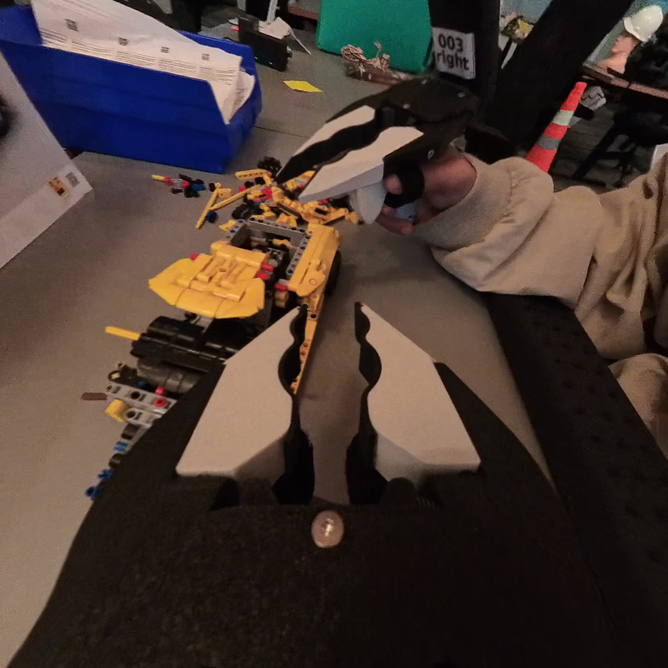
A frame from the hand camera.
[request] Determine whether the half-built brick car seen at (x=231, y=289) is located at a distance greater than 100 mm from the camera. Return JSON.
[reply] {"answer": true}
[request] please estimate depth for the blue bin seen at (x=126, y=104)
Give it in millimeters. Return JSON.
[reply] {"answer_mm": 321}
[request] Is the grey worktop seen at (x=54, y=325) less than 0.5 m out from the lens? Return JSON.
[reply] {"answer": true}
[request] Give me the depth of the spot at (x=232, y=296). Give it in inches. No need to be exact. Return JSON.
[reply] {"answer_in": 7}
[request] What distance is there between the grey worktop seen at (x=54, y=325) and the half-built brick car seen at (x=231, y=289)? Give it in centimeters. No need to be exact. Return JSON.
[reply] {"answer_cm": 16}
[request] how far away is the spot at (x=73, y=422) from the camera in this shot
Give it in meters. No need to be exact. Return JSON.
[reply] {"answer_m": 0.18}
